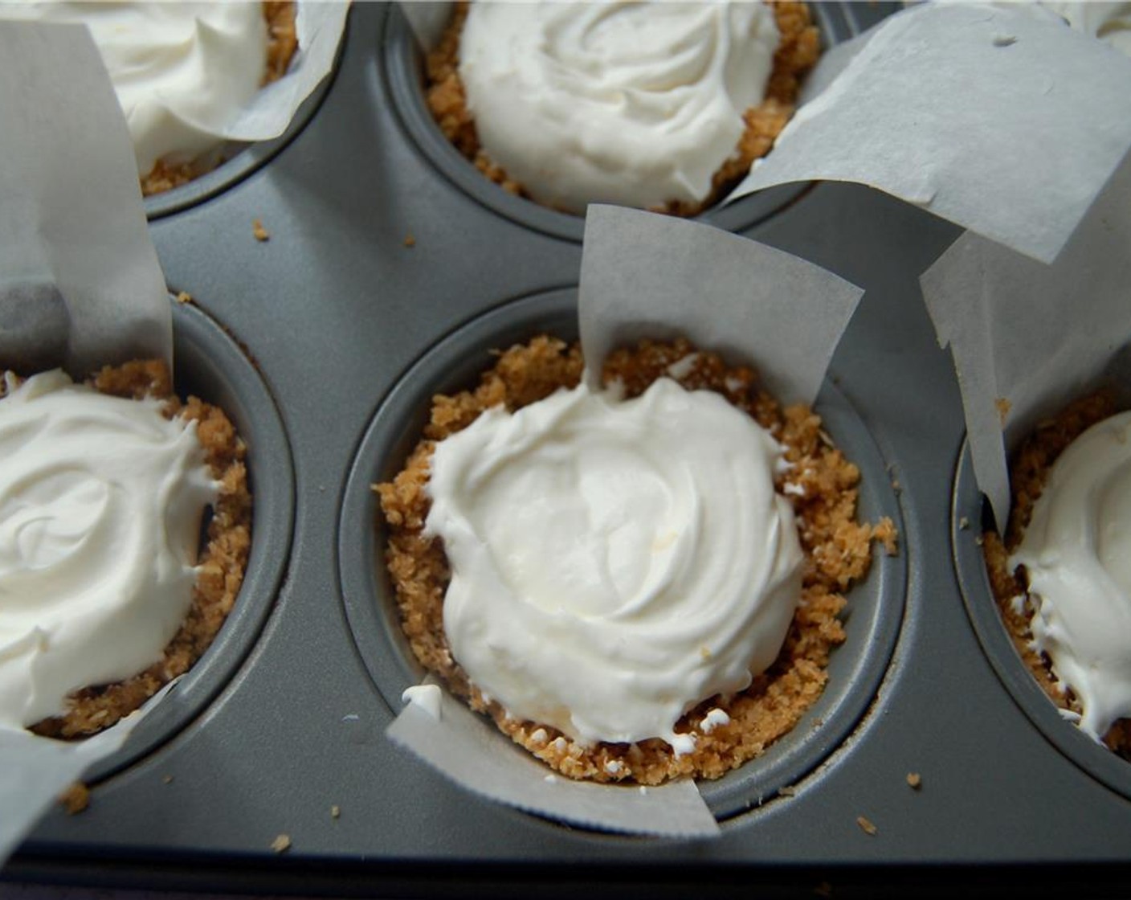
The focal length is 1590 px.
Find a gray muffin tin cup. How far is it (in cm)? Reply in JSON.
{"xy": [462, 375], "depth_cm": 21.7}
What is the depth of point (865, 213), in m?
0.22
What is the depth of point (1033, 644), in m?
0.20
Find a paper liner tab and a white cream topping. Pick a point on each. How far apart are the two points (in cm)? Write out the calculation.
Paper liner tab: pixel (537, 783), depth: about 18.9 cm
White cream topping: pixel (615, 558), depth: about 20.2 cm
Gap in the image plane: about 2.8 cm
Depth gap = 20.2 - 18.9 = 1.3 cm
Straight-line distance = sqrt(gap in the image plane^2 + depth gap^2) = sqrt(2.8^2 + 1.3^2) = 3.1 cm
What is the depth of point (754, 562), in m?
0.20
